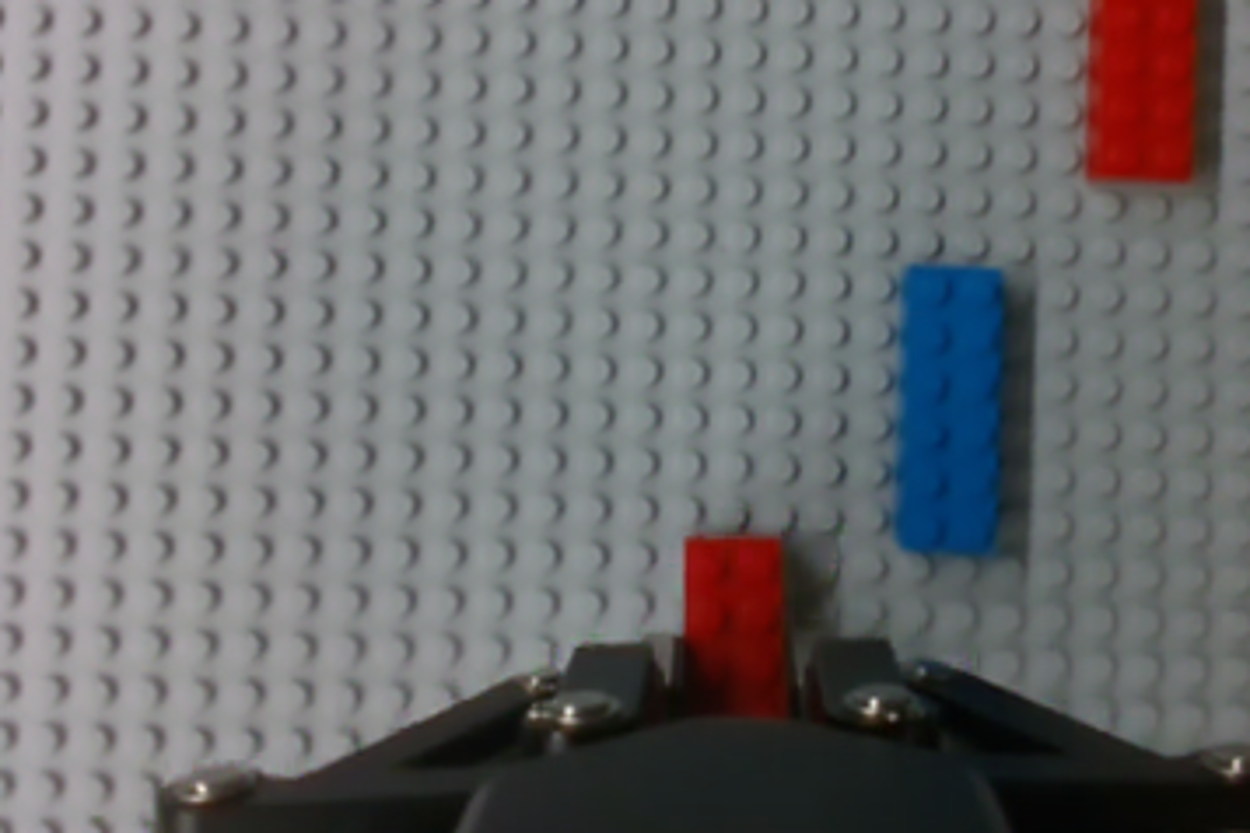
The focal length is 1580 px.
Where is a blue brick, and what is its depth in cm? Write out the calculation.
Pixel: (954, 407)
Edge pixels: (946, 550), (955, 267)
Size in the image = √((955 − 946)² + (550 − 267)²) = 283 px
Real size ≈ 4.7 cm
Depth = focal length × real size ÷ size in the image = 1580 × 4.7 ÷ 283 = 26.2 cm
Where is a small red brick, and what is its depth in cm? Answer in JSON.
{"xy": [737, 621], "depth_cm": 24.6}
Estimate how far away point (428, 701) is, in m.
0.26
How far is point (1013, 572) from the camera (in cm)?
26.9
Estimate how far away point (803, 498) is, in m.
0.27
